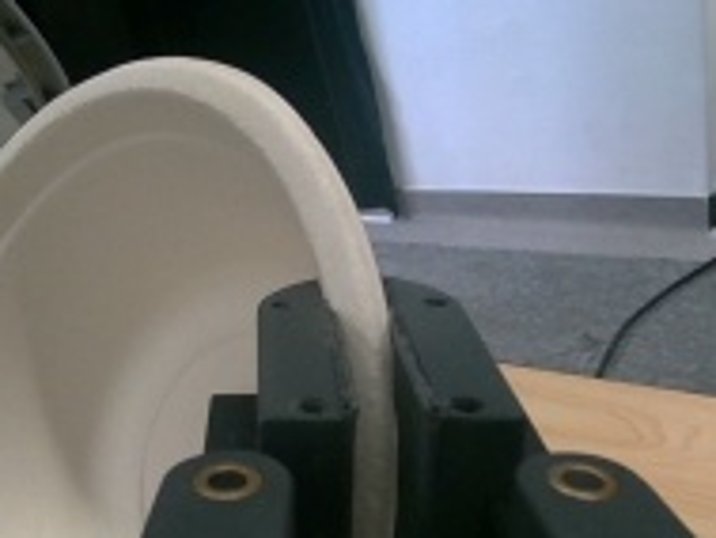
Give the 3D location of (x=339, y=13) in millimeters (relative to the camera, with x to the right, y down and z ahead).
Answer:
(-47, -587, 1922)

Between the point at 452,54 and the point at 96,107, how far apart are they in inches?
70.51

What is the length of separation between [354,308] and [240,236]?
0.088 metres

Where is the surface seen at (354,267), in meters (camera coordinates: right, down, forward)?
(-0.001, 0.000, 0.105)

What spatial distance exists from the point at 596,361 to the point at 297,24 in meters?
0.812

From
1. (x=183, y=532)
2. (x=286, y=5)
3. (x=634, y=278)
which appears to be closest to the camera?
(x=183, y=532)

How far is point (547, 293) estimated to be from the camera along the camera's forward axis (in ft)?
5.771

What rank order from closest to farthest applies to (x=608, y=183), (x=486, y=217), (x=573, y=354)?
(x=573, y=354) < (x=608, y=183) < (x=486, y=217)

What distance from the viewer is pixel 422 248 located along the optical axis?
2.046 m

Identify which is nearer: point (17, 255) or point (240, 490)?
point (240, 490)

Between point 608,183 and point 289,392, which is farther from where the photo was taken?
point 608,183

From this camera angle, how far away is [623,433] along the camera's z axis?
50.5 cm

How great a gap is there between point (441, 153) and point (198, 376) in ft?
6.235

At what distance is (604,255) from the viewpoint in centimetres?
183.7

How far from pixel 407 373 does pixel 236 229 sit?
10.4 centimetres

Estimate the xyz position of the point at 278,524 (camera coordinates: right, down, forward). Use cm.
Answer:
(-0.6, 2.1, 6.5)

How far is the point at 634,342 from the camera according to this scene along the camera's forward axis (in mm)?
1560

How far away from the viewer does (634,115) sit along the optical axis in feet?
5.808

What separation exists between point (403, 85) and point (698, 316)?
0.854m

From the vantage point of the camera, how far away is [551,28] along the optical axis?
175.1 cm

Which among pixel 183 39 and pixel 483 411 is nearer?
pixel 483 411

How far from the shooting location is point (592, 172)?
188.1 cm

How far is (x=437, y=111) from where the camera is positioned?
78.60 inches
